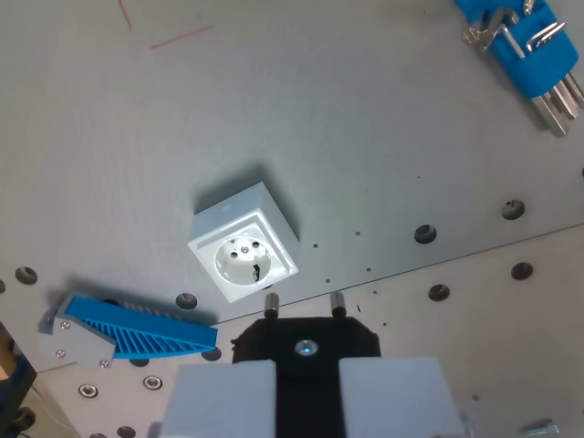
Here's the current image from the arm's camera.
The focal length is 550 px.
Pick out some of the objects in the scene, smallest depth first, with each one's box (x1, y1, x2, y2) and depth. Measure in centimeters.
- blue hex key set: [455, 0, 584, 137]; 36.0 cm
- blue plastic clamp: [454, 0, 579, 99]; 36.9 cm
- white power socket: [188, 182, 299, 302]; 41.1 cm
- blue plastic clamp: [65, 296, 217, 360]; 45.6 cm

